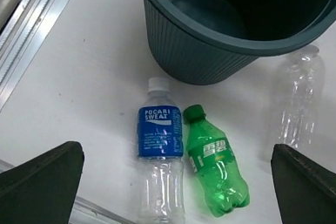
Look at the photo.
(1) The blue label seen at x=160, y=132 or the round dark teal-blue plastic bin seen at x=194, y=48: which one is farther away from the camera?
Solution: blue label
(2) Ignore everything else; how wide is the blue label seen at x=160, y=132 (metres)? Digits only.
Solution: 0.059
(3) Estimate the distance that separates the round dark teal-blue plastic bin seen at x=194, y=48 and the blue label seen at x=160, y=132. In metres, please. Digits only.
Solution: 0.143
